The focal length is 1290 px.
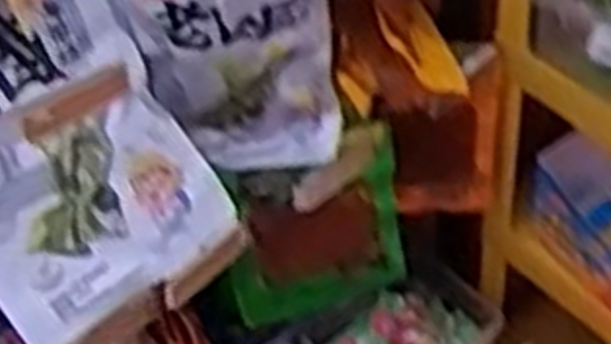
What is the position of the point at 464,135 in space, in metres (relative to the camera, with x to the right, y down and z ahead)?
(0.164, -0.038, 1.329)

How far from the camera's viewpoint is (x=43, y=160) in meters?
1.011

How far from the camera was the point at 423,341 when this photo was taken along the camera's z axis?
60.24 inches

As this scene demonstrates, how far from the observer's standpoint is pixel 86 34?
3.411 feet

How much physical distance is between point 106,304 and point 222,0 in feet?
0.870

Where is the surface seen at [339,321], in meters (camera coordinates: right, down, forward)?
(0.041, 0.181, 1.550)

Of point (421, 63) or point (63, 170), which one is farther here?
point (421, 63)

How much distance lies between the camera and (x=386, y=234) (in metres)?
1.350

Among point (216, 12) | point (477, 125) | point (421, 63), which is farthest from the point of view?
point (477, 125)

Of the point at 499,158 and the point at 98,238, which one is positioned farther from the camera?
the point at 499,158

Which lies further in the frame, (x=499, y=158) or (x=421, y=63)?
(x=499, y=158)

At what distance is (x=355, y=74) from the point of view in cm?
121.6

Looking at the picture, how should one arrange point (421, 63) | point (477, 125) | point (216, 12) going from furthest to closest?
1. point (477, 125)
2. point (421, 63)
3. point (216, 12)

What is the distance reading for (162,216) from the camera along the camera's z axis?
3.491ft

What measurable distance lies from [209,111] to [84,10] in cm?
15.8

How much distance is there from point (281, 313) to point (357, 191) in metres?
0.162

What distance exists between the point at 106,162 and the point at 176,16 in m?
0.128

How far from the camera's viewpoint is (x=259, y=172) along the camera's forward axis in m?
1.214

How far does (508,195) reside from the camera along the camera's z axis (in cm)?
146.3

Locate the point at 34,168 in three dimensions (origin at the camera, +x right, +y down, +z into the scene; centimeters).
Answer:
(-21.0, -0.3, 101.0)

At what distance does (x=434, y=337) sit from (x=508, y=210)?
185mm

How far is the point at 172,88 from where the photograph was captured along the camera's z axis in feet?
3.627

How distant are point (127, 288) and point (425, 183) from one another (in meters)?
0.435
